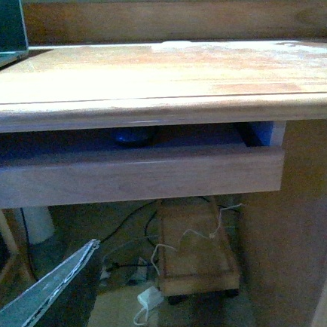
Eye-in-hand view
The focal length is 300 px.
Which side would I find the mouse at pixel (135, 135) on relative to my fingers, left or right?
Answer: left
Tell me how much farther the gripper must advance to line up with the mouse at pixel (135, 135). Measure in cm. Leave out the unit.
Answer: 21.2
